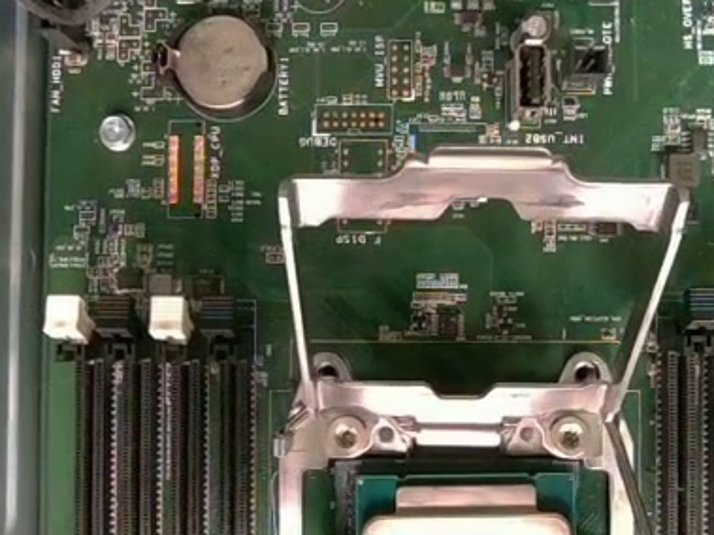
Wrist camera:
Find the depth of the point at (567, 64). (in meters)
Approx. 0.154 m.
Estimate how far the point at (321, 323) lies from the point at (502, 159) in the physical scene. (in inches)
Approx. 2.7 in.
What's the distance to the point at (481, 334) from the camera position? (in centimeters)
Approx. 15.9 cm.
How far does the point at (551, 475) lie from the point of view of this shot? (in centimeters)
Approx. 15.0 cm.
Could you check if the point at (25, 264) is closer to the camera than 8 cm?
No.
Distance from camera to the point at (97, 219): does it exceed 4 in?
Yes.
